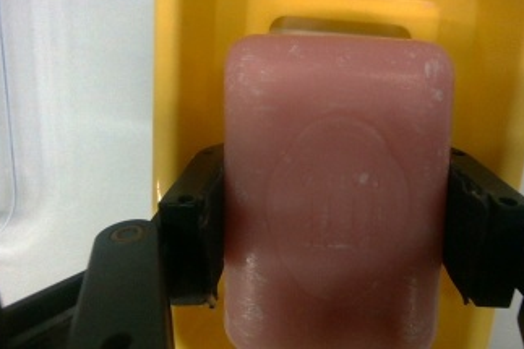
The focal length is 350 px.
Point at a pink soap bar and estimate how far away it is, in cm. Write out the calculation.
Position in the image: (338, 101)
Edges: (226, 192), (445, 192)
Size in the image = 445 - 226 = 219 px
True size ~ 4.8 cm
Depth = focal length * true size / size in the image = 350 * 4.8 / 219 = 7.7 cm
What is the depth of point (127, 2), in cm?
12.0
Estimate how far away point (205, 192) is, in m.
0.071
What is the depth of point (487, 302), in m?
0.073
